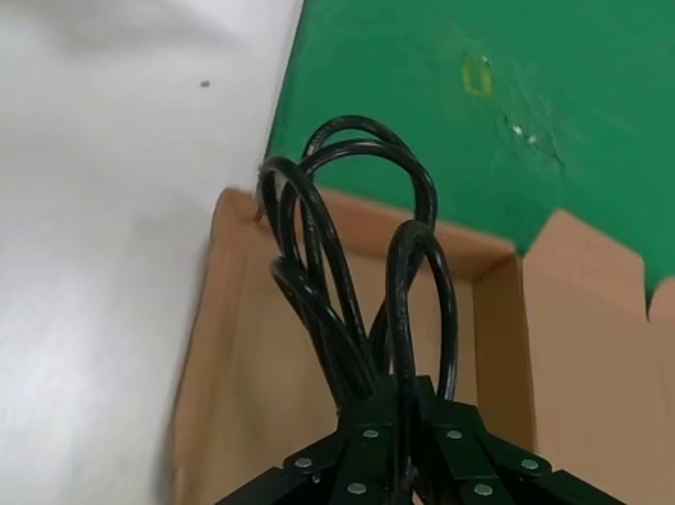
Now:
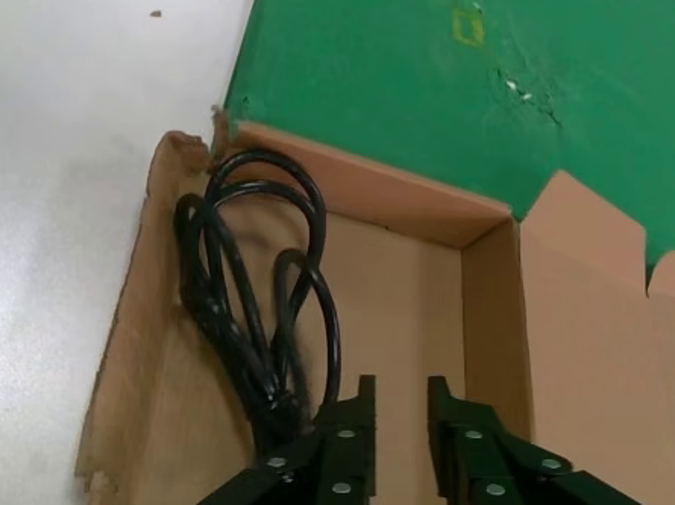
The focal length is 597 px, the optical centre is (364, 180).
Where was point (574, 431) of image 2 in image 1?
[574, 441]
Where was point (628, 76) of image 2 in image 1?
[629, 115]
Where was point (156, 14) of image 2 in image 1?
[205, 84]
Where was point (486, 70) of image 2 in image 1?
[493, 118]
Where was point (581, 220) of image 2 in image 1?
[580, 253]
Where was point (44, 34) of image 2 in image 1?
[115, 107]
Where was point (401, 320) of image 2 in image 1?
[420, 345]
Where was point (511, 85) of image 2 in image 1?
[517, 130]
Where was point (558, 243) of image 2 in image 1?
[559, 274]
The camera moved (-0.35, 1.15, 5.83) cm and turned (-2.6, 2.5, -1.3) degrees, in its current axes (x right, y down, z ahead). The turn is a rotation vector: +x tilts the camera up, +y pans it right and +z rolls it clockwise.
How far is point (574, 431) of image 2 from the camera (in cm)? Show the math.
Match in image 1: (574, 441)
Lens distortion: small
Corrected for the turn = (574, 441) rotated by (2.6, -2.5, 1.3) degrees = (536, 410)
Parallax in x = 536 − 574 = -38 px
Pixels from centre = 536 − 364 = 172 px
Depth = (focal length × move right − pixels from centre × move ahead) ÷ parallax = (597 × (-0.35) − 172 × 5.83) ÷ (-38) = (-208.95 − 1002.76) ÷ (-38) = -1211.71 ÷ (-38) = 31.9 cm
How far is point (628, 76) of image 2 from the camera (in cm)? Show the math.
Match in image 1: (629, 115)
Lens distortion: small
Corrected for the turn = (629, 115) rotated by (2.6, -2.5, 1.3) degrees = (601, 95)
Parallax in x = 601 − 628 = -27 px
Pixels from centre = 601 − 364 = 237 px
Depth = (focal length × move right − pixels from centre × move ahead) ÷ parallax = (597 × (-0.35) − 237 × 5.83) ÷ (-27) = (-208.95 − 1381.71) ÷ (-27) = -1590.66 ÷ (-27) = 58.9 cm
